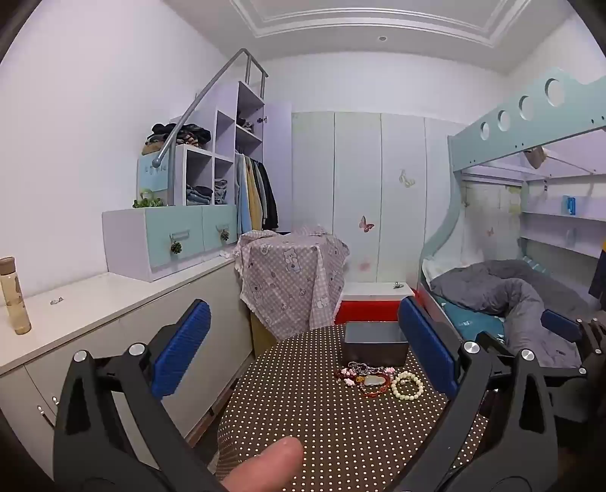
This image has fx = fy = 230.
Operator: Distance of point (424, 327) from the lens?
Robot: 0.09 metres
Operator: Camera distance of point (491, 344)?
Robot: 0.14 metres
Operator: Depth of point (354, 188) from the viewer?
Robot: 1.86 metres
Operator: Which is the more distant of point (196, 183) and point (361, 136)?
Robot: point (361, 136)
